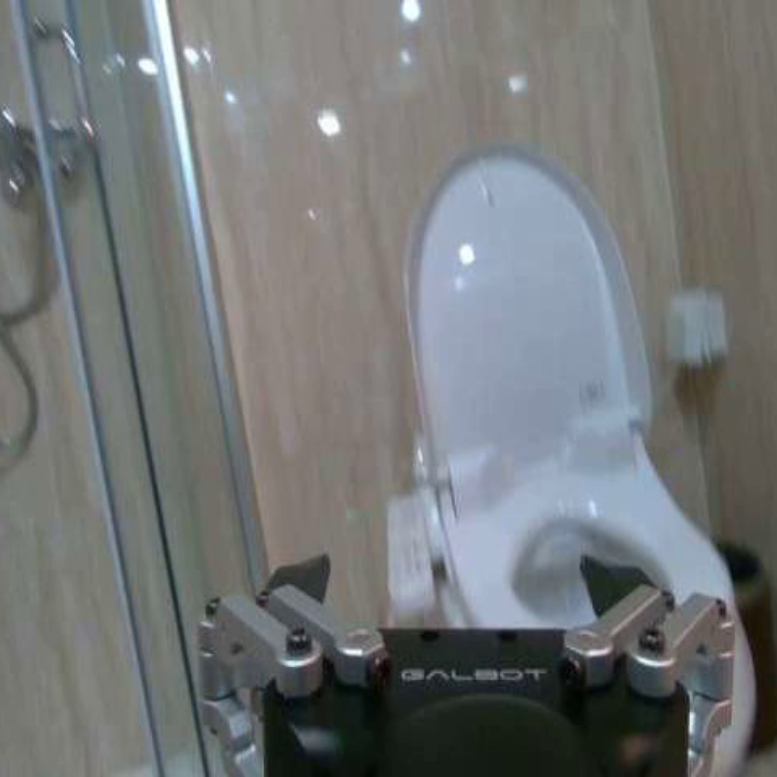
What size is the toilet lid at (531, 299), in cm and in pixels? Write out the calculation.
Physical span ≈ 38.4 cm
Edges: (410, 319), (628, 285)
Span in pixels = sqrt((628 - 410)^2 + (319 - 285)^2) = 221 px
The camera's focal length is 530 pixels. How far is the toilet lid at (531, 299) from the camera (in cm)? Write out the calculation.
Distance = focal length * physical span / span in pixels = 530 * 38.4 / 221 = 92.1 cm
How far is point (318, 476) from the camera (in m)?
1.187
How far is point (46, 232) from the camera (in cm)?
111.8
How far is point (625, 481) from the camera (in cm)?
87.6
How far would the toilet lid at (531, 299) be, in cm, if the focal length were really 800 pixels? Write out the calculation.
Distance = focal length * physical span / span in pixels = 800 * 38.4 / 221 = 139.0 cm
